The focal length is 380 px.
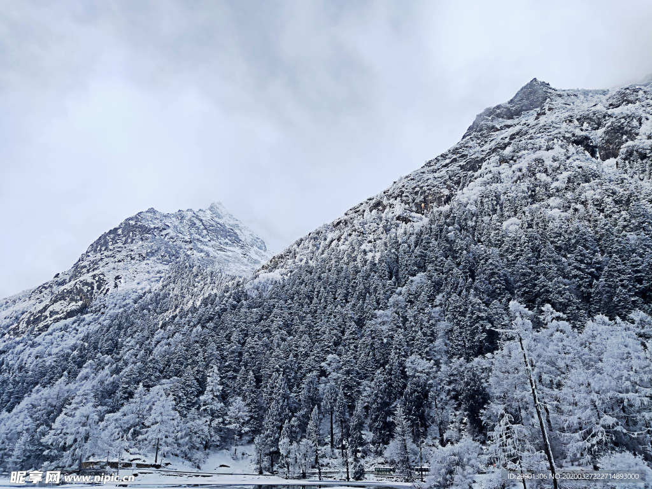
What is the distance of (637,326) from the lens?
165 feet

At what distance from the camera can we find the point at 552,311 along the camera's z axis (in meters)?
62.8

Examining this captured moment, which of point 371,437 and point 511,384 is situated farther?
point 371,437

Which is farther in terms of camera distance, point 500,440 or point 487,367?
point 487,367

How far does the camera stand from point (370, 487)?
141ft

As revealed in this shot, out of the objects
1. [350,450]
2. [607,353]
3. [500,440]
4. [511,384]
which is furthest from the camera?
[350,450]

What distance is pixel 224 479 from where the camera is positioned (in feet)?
177

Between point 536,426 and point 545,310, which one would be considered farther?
point 545,310

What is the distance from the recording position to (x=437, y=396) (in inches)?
2418

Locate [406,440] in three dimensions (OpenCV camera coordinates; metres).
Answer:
(11.22, 27.37, 52.34)

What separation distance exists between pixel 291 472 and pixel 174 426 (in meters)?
22.0

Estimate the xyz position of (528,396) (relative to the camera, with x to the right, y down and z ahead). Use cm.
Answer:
(2284, 1710, 4231)

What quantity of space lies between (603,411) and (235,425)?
188 ft

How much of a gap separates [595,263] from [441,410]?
42.7 m

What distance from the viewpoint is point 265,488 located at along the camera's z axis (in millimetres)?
46688

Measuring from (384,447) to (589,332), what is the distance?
112 ft

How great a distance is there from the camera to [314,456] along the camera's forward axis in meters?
58.0

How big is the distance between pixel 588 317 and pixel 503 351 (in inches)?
804

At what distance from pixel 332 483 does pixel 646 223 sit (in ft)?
258

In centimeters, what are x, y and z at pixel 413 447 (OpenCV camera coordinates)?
(1253, 2912, 5378)

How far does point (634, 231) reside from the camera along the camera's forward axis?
75062 mm

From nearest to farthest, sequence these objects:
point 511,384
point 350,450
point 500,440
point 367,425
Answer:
1. point 500,440
2. point 511,384
3. point 350,450
4. point 367,425

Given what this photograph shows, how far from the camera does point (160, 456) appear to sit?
203ft
